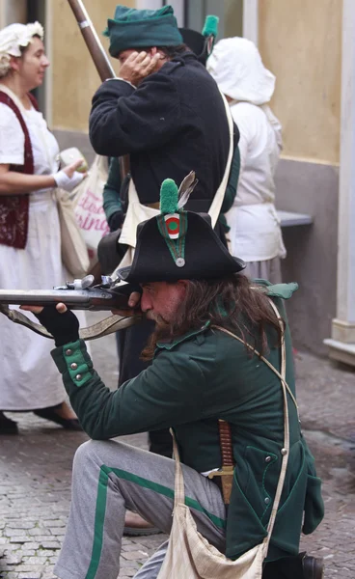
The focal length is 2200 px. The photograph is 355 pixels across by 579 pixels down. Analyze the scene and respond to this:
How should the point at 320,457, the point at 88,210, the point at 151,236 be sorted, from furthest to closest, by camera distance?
1. the point at 88,210
2. the point at 320,457
3. the point at 151,236

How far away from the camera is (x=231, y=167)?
358 inches

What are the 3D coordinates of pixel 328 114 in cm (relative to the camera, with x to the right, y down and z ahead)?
(96, -111, 1390)

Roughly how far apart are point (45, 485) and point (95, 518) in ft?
11.1

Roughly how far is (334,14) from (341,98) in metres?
0.56

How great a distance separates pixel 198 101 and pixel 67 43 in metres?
13.4

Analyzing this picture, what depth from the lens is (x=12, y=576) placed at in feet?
25.1

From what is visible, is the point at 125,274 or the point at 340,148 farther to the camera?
the point at 340,148

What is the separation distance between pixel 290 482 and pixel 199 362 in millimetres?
489

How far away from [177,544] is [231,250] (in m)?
4.45

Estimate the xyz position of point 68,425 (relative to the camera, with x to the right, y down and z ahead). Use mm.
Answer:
(-553, 690, 11183)

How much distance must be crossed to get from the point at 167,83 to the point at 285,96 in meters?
6.45

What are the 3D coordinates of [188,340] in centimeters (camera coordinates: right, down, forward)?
(3, 14, 613)

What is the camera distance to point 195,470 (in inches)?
250

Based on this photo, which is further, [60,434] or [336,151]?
[336,151]

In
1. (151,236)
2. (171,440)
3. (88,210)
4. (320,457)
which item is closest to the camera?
(151,236)

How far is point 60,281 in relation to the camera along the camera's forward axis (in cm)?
1122

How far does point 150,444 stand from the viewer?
8975mm

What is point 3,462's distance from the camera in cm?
1012

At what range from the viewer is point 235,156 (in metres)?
9.28

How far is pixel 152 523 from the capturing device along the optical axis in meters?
6.48

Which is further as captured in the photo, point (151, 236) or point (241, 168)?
point (241, 168)

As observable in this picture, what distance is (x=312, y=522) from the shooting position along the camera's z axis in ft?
21.6
